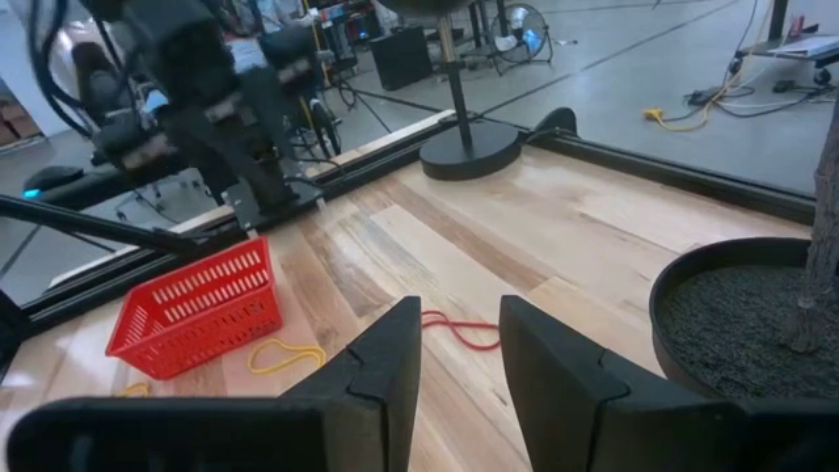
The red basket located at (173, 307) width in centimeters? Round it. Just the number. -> 16
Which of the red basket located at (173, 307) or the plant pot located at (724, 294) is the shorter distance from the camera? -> plant pot
